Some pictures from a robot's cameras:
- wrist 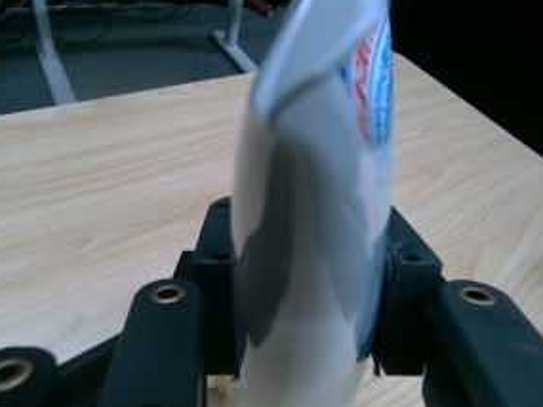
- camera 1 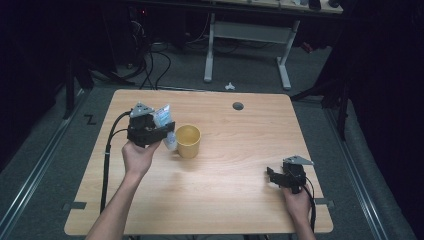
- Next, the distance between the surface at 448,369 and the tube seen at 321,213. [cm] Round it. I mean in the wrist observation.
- approximately 4 cm
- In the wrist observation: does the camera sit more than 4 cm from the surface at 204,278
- yes
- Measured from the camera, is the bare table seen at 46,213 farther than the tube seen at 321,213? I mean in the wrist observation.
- yes
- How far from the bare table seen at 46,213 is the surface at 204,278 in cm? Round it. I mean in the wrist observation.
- approximately 29 cm
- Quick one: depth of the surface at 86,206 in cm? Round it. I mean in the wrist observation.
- approximately 33 cm
